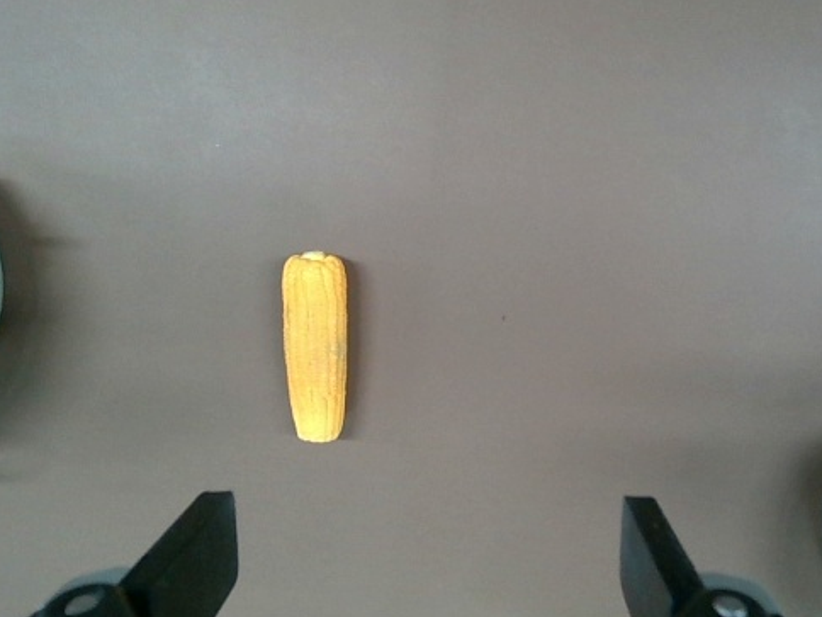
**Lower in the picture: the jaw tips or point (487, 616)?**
Point (487, 616)

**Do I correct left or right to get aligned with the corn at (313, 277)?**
Left

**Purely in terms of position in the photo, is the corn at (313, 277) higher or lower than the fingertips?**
Higher

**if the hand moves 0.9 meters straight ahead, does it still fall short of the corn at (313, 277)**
No

